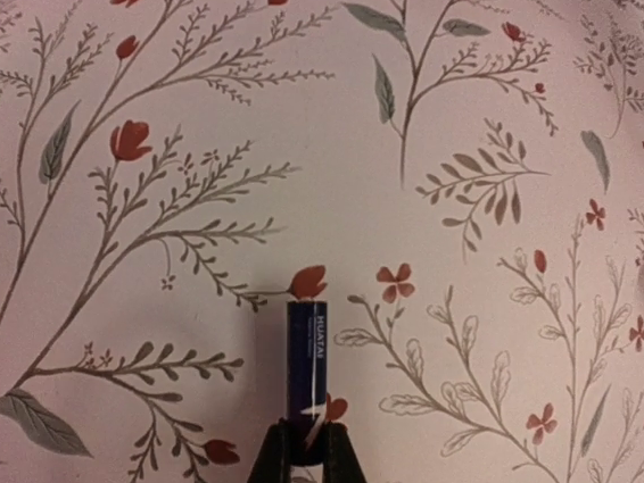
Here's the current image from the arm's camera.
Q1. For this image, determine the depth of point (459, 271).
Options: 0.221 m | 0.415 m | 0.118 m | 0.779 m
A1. 0.118 m

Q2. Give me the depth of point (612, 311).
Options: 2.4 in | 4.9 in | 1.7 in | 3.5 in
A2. 4.9 in

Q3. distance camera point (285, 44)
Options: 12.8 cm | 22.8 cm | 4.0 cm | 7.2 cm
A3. 12.8 cm

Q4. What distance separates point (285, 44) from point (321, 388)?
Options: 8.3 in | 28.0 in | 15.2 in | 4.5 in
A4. 4.5 in

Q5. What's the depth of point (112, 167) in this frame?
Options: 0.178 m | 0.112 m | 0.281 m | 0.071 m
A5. 0.112 m

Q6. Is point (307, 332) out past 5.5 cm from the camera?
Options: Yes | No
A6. Yes

